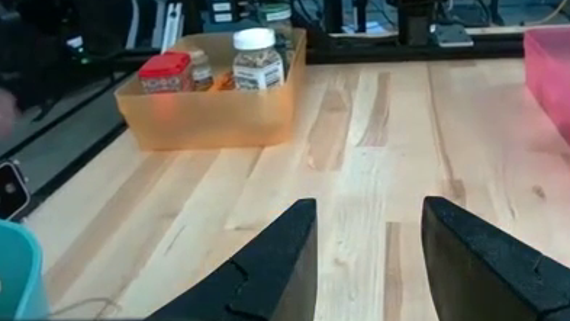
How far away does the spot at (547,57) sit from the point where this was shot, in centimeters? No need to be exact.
49 centimeters.
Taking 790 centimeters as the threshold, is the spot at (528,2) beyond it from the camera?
No.
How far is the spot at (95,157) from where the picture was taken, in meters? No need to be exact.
0.55 meters.
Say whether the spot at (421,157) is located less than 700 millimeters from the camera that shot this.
Yes.
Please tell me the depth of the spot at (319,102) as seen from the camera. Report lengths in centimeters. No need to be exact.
62 centimeters.
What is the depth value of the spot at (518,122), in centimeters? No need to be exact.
50 centimeters.
